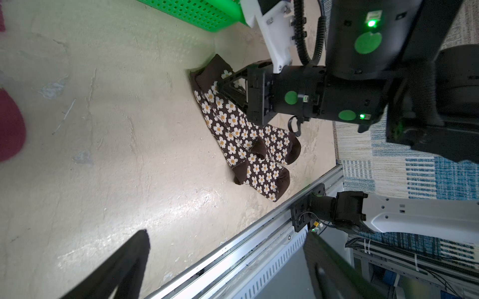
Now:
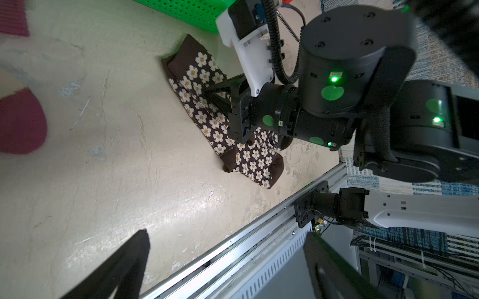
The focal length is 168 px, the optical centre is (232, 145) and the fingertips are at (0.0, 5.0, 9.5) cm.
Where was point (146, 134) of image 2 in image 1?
[137, 138]
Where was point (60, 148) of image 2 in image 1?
[41, 155]
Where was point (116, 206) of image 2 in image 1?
[104, 216]
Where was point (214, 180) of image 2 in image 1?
[210, 186]
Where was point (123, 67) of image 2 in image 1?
[112, 66]
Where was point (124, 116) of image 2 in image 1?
[113, 119]
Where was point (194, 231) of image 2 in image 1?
[187, 239]
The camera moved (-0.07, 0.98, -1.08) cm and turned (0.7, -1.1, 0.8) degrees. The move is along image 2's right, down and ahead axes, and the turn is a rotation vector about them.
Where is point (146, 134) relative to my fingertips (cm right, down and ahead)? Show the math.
Same point in image 1: (137, 138)
Lens distortion: small
Corrected for the turn = (137, 138) rotated by (-0.7, 1.1, -0.8) degrees = (141, 141)
Shift in y = 141 − 134 = 7 px, too small to triangulate
Estimated depth ≈ 22.2 cm
Right of the camera = (x − centre x) × depth / focal length = (146 − 232) × 22.2 / 168 = -11.4 cm
Down from the camera = (y − centre y) × depth / focal length = (134 − 145) × 22.2 / 168 = -1.5 cm
From the fingertips = (right, down, depth) − fingertips = (-11.4, -1.5, 22.2) − (0.0, 5.0, 9.5) = (-11.4, -6.5, 12.7) cm
Between the fingers? no
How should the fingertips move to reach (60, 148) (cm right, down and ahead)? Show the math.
Same point in image 1: (41, 155)
Lens distortion: small
Corrected for the turn = (41, 155) rotated by (-0.7, 1.1, -0.8) degrees = (48, 159)
Shift in x = 48 − 60 = -12 px
Pixels from centre = 48 − 232 = -184 px
Depth = (focal length × move right − pixels from centre × move ahead) / shift = (168 × (-0.07) − (-184) × (-1.08)) / (-12) = (-11.76 − 198.72) / (-12) = -210.48 / (-12) = 17.5 cm
Right of the camera = (x − centre x) × depth / focal length = (60 − 232) × 17.5 / 168 = -17.9 cm
Down from the camera = (y − centre y) × depth / focal length = (148 − 145) × 17.5 / 168 = 0.3 cm
From the fingertips = (right, down, depth) − fingertips = (-17.9, 0.3, 17.5) − (0.0, 5.0, 9.5) = (-17.9, -4.7, 8.0) cm
Between the fingers? no
